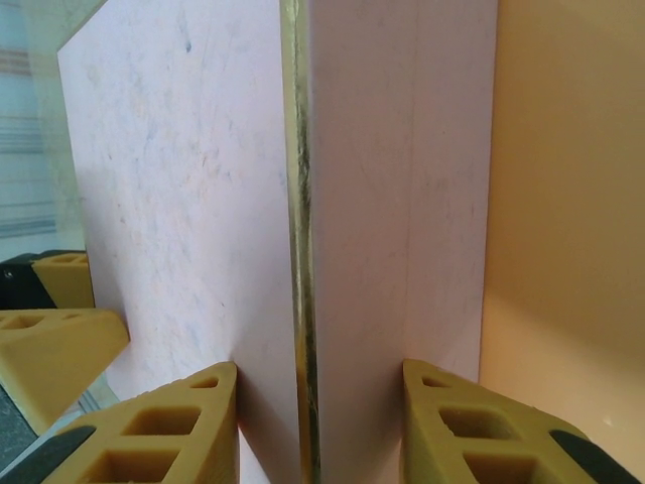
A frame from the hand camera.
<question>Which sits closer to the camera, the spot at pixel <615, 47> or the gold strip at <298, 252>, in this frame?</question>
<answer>It's the gold strip at <298, 252>.</answer>
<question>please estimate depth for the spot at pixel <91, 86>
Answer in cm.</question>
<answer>12.9 centimeters or so.</answer>
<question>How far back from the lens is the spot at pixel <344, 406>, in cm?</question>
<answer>7.4 centimeters or so.</answer>
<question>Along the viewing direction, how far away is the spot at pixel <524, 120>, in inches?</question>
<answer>Maybe 4.0 inches.</answer>
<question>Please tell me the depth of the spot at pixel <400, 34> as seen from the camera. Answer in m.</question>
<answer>I'd estimate 0.070 meters.</answer>
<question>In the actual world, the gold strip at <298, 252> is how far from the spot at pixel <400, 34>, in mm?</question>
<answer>It comes to 43 millimeters.</answer>
